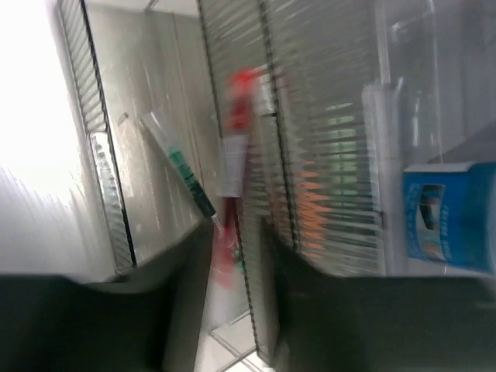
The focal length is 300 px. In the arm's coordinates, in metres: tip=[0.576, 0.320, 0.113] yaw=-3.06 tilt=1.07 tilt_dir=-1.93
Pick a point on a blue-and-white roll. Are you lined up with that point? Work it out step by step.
Blue-and-white roll: at (449, 217)
Where the gripper would land if lowered straight down: (163, 215)
Error right in the image ≈ 0.105 m
Error up in the image ≈ 0.002 m
Image right, in the arm's axes = (cos(yaw), sin(yaw)) = (cos(-3.06), sin(-3.06)) = (-0.997, -0.082)
Image up, in the arm's axes = (-sin(yaw), cos(yaw)) = (0.082, -0.997)
Move = error right × image right + error up × image up = 0.105 × (-0.997, -0.082) + 0.002 × (0.082, -0.997) = (-0.105, -0.011) m
New position = tip + move = (0.576, 0.320) + (-0.105, -0.011) = (0.471, 0.309) m
Length of the move = √((-0.105)² + (-0.011)²) = 0.106 m
Lined up (within 0.02 m)? 0.106 ≥ 0.02, so no
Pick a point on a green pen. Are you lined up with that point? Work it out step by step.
Green pen: at (186, 174)
Where the gripper would land if lowered straight down: (163, 215)
Error right in the image ≈ 0.009 m
Error up in the image ≈ 0.028 m
Image right, in the arm's axes = (cos(yaw), sin(yaw)) = (cos(-3.06), sin(-3.06)) = (-0.997, -0.082)
Image up, in the arm's axes = (-sin(yaw), cos(yaw)) = (0.082, -0.997)
Move = error right × image right + error up × image up = 0.009 × (-0.997, -0.082) + 0.028 × (0.082, -0.997) = (-0.007, -0.029) m
New position = tip + move = (0.576, 0.320) + (-0.007, -0.029) = (0.569, 0.291) m
Length of the move = √((-0.007)² + (-0.029)²) = 0.030 m
Lined up (within 0.02 m)? 0.030 ≥ 0.02, so no
